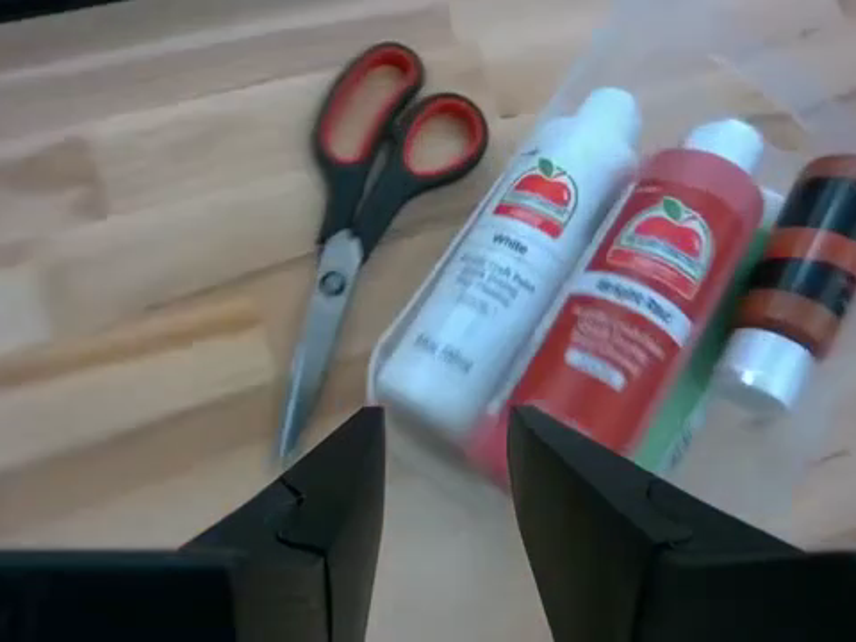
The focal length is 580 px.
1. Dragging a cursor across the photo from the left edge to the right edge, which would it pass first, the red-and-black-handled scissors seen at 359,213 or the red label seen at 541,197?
The red-and-black-handled scissors.
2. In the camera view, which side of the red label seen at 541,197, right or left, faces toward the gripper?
Left.
